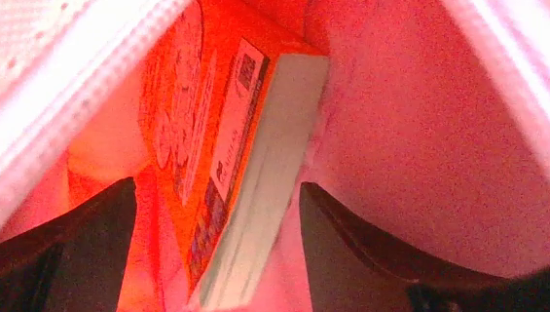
1. what is distance of the spot at (x=0, y=297) to the camera
Report lengths in cm. No need to be exact.
Approximately 6 centimetres
2. The spot at (x=55, y=288) vs the spot at (x=46, y=108), which is nearer the lens?
The spot at (x=46, y=108)
3. Distance of the spot at (x=363, y=278) from the lens? Report lengths in cm. No need to be exact.
Approximately 8 centimetres
4. How far off is the spot at (x=29, y=120) from whoever took this picture? Report lengths in cm. No need to be exact.
Approximately 6 centimetres
